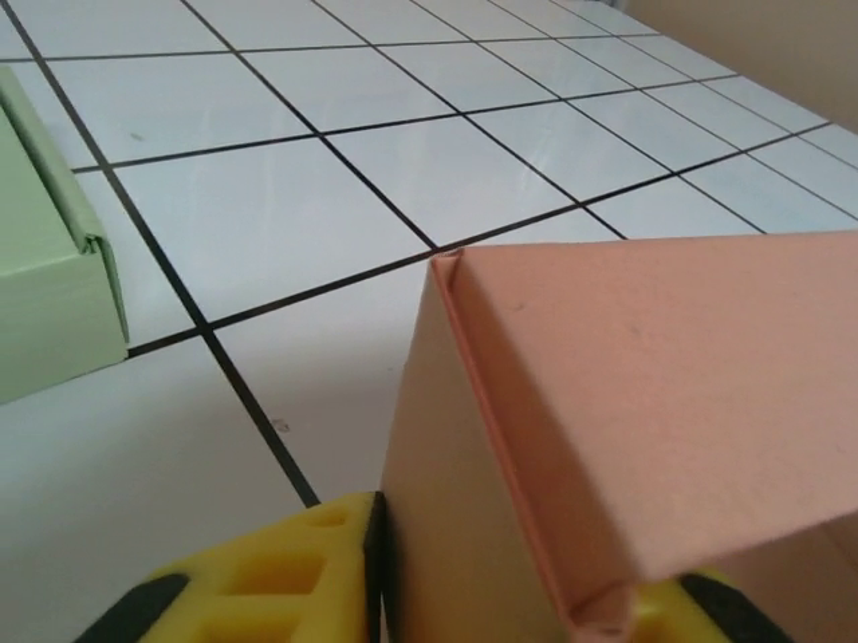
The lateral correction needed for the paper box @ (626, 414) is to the right.
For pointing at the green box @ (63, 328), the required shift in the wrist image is up.
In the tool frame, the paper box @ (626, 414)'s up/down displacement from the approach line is 39 mm up.
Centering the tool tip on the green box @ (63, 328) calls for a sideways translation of 96 mm to the left.
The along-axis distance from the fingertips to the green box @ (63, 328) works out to 53 mm.
